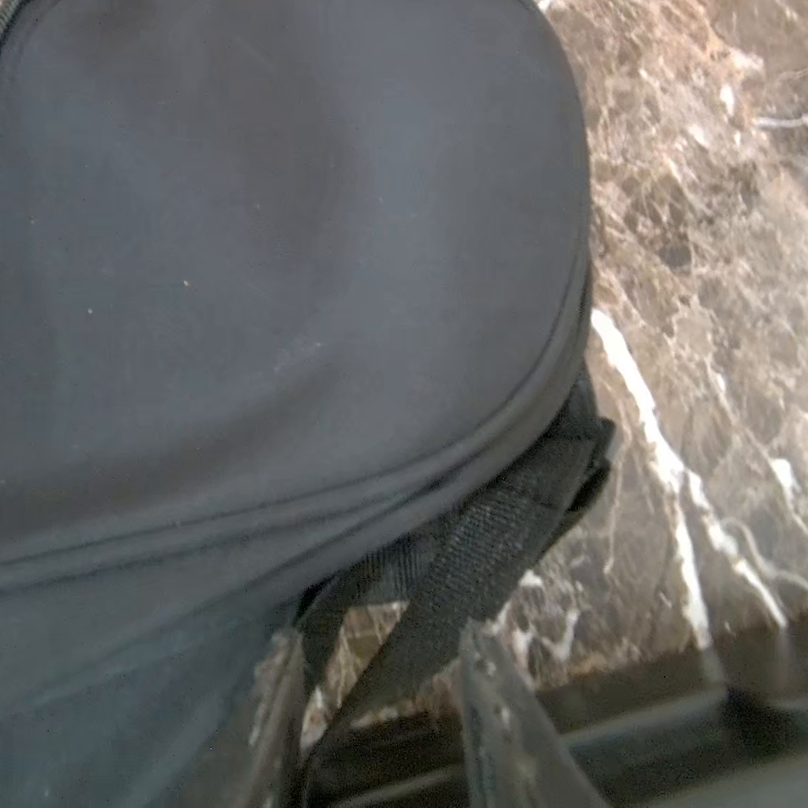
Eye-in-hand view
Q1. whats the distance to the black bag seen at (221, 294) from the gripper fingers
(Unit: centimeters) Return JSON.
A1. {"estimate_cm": 8.5}

